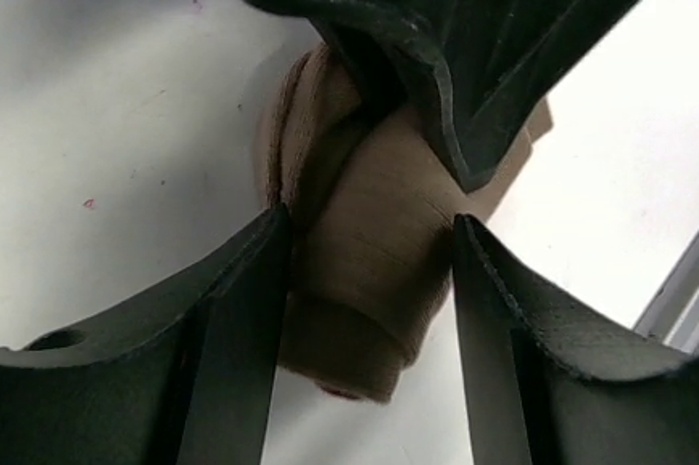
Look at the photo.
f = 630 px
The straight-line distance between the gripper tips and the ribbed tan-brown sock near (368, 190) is 0.9 cm.
